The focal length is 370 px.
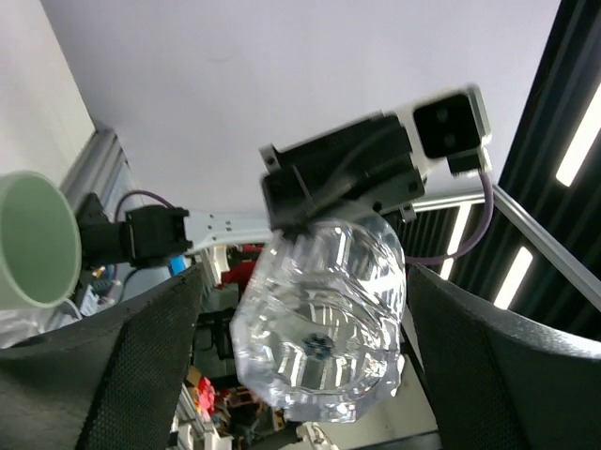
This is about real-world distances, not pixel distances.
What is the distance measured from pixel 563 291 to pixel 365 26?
91.84 inches

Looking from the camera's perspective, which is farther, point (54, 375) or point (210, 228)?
point (210, 228)

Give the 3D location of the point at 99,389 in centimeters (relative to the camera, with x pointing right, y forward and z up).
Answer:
(-4.5, 7.9, -3.6)

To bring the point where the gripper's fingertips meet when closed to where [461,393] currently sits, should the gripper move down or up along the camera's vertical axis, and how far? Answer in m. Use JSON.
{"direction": "down", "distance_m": 0.024}

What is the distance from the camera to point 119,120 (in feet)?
2.38

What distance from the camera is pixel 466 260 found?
333.0cm

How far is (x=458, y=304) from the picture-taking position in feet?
0.32

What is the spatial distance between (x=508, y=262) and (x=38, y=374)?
10.351 ft

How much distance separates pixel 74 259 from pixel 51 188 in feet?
0.18

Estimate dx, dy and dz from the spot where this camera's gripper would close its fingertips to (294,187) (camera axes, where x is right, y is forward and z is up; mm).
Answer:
(-5, 74, 43)

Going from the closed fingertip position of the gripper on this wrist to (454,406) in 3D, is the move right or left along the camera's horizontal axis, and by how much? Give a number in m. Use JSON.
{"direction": "right", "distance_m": 0.041}

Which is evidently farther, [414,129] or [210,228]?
[210,228]

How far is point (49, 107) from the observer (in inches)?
19.83

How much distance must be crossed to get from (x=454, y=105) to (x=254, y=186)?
66.9 centimetres

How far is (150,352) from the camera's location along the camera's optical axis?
0.10 meters

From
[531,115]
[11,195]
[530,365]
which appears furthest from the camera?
[531,115]

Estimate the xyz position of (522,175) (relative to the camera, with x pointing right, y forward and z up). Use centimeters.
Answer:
(145.7, 245.2, 34.2)

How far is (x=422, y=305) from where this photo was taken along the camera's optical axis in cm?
12.6

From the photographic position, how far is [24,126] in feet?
1.45

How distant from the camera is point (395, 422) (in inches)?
177.46

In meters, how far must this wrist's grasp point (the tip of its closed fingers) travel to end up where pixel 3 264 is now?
0.17

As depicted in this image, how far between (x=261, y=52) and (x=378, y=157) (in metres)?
0.55

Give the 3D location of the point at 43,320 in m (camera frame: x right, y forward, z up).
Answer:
(-0.300, 0.417, -0.107)

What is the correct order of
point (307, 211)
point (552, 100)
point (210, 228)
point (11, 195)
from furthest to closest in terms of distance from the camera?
point (552, 100)
point (210, 228)
point (11, 195)
point (307, 211)

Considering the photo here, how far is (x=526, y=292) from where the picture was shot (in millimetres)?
2626

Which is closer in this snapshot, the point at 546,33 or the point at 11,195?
the point at 11,195

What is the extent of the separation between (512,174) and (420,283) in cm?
282.1
